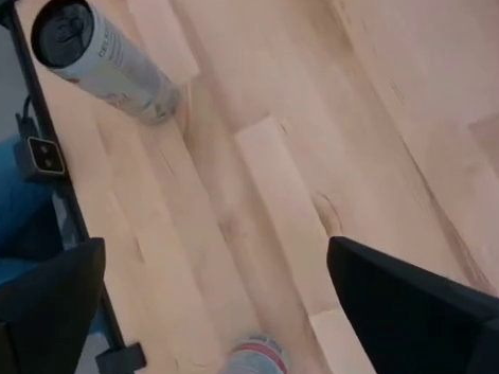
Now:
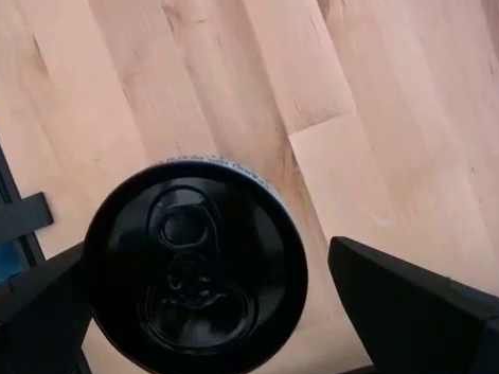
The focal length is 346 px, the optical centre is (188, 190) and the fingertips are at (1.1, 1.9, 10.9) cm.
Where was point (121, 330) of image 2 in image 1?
out of view
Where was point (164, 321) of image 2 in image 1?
out of view
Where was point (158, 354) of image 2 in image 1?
out of view
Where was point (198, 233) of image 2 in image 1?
out of view
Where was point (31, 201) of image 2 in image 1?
[131, 350]
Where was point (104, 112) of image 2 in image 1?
[181, 293]
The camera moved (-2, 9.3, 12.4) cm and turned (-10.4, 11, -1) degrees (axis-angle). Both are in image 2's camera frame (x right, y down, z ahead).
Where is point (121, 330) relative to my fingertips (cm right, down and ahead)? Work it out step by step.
Match in image 1: out of view, so can't triangulate
Depth ≈ 9.3 cm
Right of the camera = (x - centre x) × depth / focal length = (121 - 188) × 9.3 / 346 = -1.8 cm
Down from the camera = (y - centre y) × depth / focal length = (330 - 190) × 9.3 / 346 = 3.8 cm
From the fingertips = (right, down, depth) - fingertips = (-1.8, 3.8, 9.3) - (1.1, 1.9, 10.9) = (-2.9, 1.9, -1.6) cm
Between the fingers? maybe
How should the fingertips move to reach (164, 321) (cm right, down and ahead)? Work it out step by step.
Match in image 1: out of view, so can't triangulate
Depth ≈ 9.3 cm
Right of the camera = (x - centre x) × depth / focal length = (164 - 188) × 9.3 / 346 = -0.6 cm
Down from the camera = (y - centre y) × depth / focal length = (321 - 190) × 9.3 / 346 = 3.5 cm
From the fingertips = (right, down, depth) - fingertips = (-0.6, 3.5, 9.3) - (1.1, 1.9, 10.9) = (-1.7, 1.6, -1.6) cm
Between the fingers? yes
